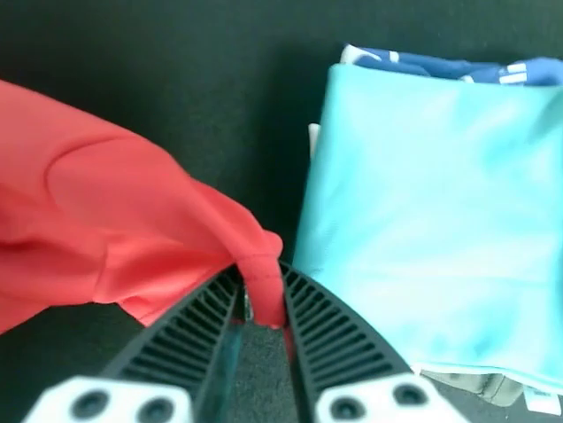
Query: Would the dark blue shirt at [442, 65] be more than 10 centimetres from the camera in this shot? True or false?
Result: True.
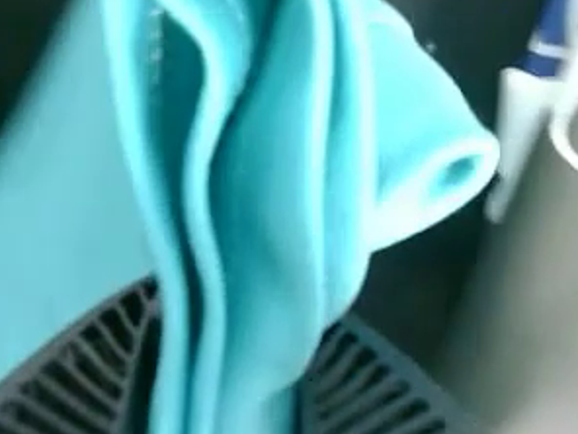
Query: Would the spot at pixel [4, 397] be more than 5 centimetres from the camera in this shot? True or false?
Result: True.
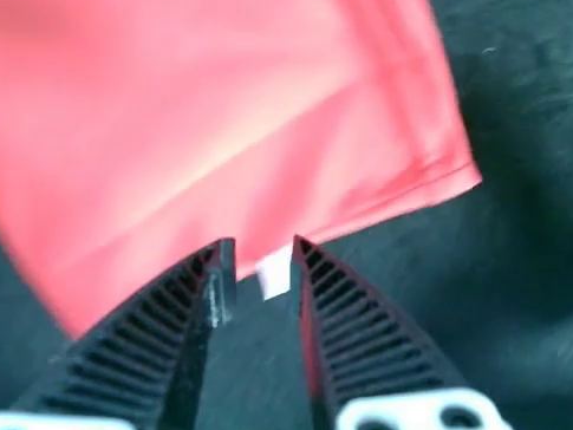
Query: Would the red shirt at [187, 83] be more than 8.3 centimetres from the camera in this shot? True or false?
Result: True.
